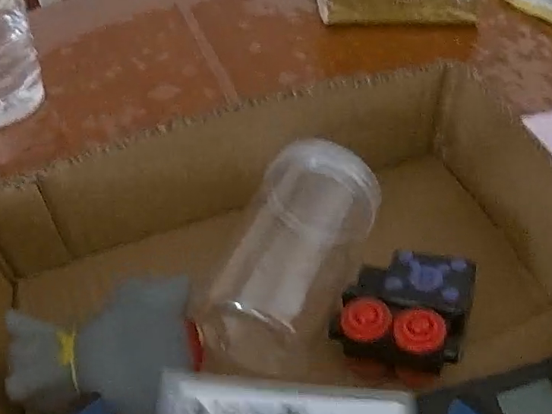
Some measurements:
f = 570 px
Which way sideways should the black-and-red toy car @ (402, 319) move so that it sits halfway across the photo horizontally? left
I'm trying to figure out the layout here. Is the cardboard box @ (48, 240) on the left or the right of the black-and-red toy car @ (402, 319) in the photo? left
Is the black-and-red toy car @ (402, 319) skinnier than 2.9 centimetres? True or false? false
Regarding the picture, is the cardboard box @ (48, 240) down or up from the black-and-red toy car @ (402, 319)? up
